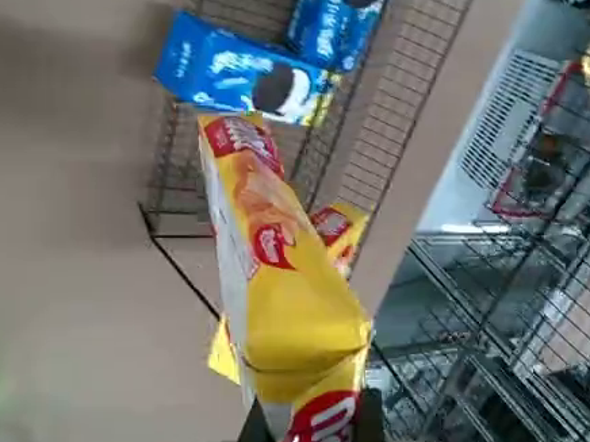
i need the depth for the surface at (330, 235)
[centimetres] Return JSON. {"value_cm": 44.8}
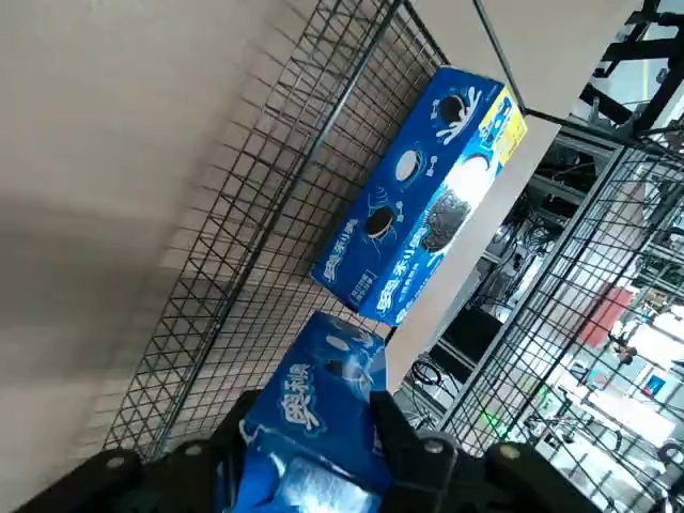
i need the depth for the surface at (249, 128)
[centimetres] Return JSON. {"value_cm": 21.8}
